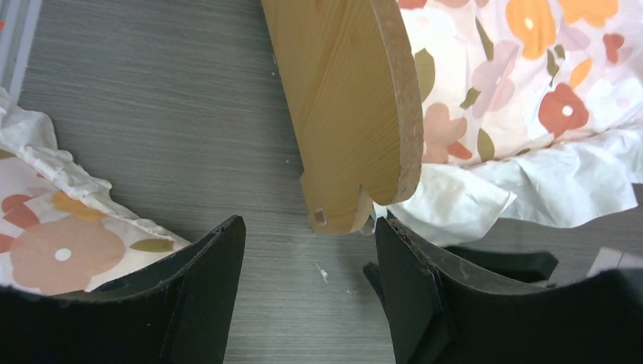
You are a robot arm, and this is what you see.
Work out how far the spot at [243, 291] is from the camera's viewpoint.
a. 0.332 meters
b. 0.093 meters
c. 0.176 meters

a

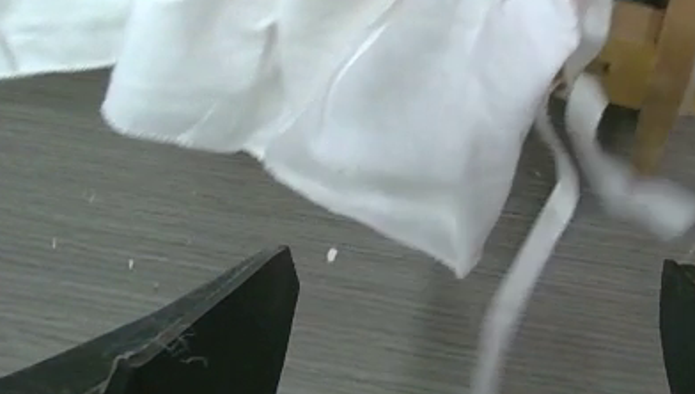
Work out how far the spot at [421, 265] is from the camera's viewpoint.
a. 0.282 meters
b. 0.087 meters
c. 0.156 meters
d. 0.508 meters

a

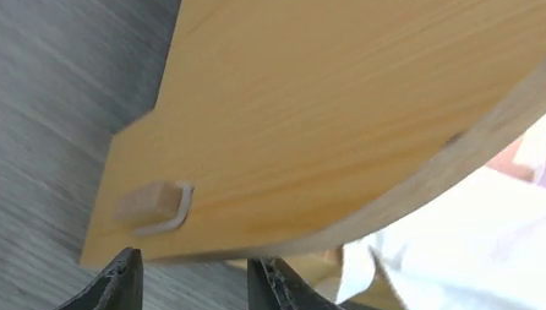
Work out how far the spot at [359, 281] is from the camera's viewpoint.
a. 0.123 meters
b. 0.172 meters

b

